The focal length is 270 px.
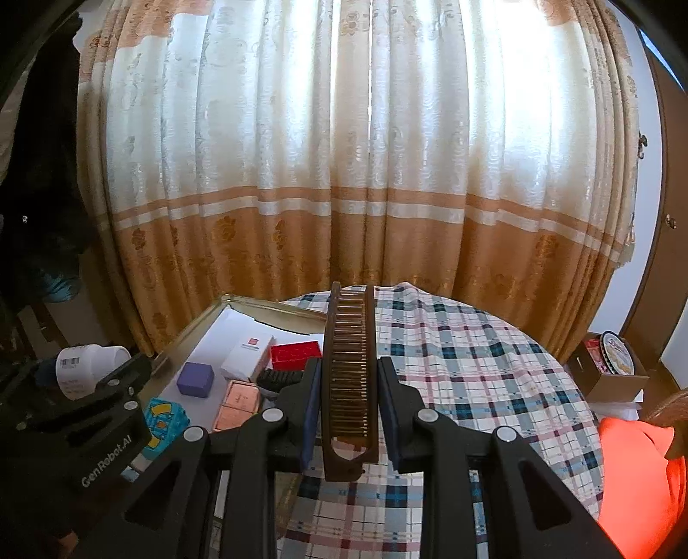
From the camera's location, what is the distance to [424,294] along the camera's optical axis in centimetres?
49.5

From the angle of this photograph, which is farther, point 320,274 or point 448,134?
point 320,274

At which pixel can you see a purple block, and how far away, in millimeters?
(196, 379), 261 millimeters

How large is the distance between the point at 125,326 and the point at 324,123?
4.141ft

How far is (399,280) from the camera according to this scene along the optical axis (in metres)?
0.654

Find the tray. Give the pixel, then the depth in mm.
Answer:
[258, 303], 380 mm

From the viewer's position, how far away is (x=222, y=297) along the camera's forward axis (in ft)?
1.211

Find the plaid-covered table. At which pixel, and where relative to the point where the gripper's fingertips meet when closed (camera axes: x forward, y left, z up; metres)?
[473,370], offset (0.203, -0.178, -0.068)

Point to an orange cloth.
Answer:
(637, 473)

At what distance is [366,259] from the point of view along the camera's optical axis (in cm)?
65.8

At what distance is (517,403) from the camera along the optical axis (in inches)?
10.63

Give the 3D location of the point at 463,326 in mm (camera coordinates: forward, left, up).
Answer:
(410, -195, -51)

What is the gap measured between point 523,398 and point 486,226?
0.435m

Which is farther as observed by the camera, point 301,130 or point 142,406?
point 301,130

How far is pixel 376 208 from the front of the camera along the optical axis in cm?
58.7

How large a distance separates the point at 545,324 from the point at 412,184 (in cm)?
60.4

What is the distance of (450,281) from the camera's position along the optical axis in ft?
2.013

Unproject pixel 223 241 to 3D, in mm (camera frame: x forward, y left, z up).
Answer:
(691, 353, 156)

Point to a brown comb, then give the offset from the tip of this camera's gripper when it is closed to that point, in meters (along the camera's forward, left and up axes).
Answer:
(349, 366), offset (-0.020, 0.000, 0.007)

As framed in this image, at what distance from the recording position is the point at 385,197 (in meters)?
0.575

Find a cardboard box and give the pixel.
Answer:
(611, 370)

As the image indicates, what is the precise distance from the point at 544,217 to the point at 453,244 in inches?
14.00

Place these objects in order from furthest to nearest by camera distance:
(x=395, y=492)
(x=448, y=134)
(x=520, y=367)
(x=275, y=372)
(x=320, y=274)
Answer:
(x=320, y=274) → (x=448, y=134) → (x=520, y=367) → (x=275, y=372) → (x=395, y=492)
